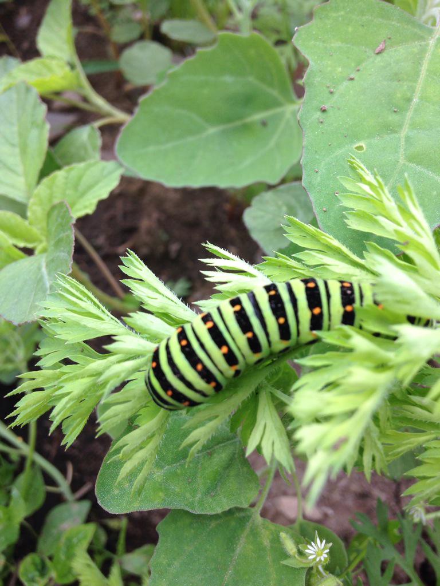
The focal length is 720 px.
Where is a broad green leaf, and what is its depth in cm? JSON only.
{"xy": [217, 119], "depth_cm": 12.8}
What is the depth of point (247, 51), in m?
0.124
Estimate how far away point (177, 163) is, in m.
0.126
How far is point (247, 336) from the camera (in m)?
0.077
